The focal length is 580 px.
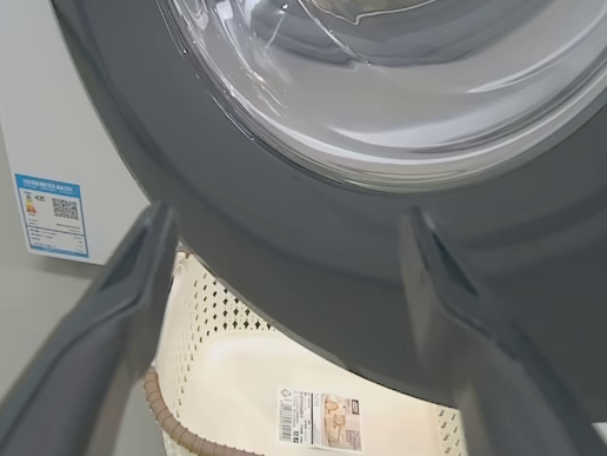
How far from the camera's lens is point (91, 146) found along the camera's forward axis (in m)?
0.508

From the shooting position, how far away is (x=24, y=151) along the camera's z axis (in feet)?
1.709

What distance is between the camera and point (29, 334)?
589 millimetres

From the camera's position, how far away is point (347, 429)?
0.562 meters

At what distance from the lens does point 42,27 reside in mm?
426

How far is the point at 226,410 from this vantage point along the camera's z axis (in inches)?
22.06

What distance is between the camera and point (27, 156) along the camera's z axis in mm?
525
